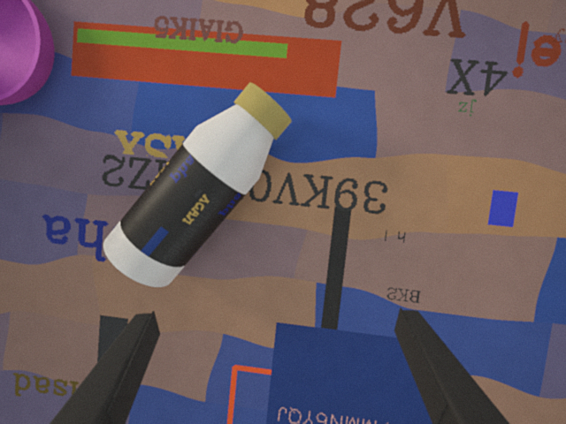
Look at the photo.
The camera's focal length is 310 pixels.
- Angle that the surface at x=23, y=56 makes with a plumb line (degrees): 90
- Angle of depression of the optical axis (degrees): 85
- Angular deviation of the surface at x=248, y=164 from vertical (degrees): 40
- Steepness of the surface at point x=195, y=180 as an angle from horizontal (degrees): 5
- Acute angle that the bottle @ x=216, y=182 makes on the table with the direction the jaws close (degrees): 49
